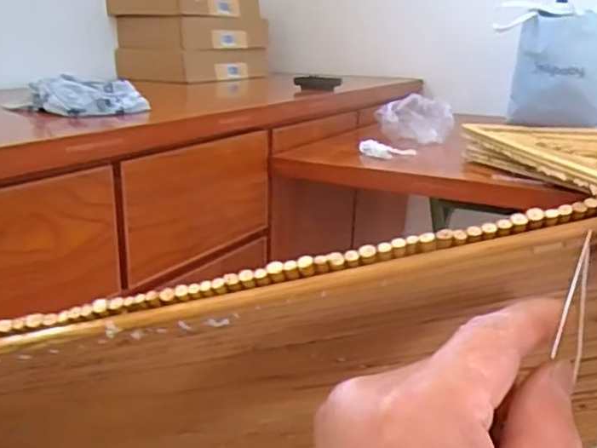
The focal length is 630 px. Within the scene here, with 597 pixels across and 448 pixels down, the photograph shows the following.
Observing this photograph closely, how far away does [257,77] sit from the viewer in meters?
1.691

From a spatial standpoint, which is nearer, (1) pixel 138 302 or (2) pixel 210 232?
(1) pixel 138 302

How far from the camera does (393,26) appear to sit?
6.355ft

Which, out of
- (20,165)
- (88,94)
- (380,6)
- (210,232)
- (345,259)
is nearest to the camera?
(345,259)

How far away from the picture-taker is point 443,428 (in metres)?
0.166

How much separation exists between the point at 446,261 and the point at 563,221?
0.041 metres

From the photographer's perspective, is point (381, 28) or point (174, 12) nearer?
point (174, 12)

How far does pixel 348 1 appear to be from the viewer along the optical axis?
1.914m

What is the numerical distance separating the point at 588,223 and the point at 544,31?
1205mm

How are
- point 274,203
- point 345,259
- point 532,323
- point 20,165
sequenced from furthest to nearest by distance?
point 274,203
point 20,165
point 345,259
point 532,323

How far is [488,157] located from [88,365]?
0.874 metres

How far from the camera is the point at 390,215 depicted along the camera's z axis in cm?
172.1

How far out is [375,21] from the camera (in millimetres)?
1941

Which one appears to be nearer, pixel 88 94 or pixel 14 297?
pixel 14 297

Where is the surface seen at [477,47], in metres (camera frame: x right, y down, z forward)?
(0.529, -0.524, 1.879)

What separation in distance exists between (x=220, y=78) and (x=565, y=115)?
805 millimetres

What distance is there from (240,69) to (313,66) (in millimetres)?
395

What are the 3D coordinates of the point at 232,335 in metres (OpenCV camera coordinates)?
(-0.026, 0.043, 0.243)

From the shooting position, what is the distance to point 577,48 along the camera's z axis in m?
1.232

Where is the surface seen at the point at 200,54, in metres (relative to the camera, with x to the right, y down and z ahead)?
(-0.242, -0.417, 1.534)

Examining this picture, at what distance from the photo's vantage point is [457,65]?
1.924 metres

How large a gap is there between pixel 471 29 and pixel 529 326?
1.836 meters

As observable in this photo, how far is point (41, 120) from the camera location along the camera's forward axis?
37.53 inches
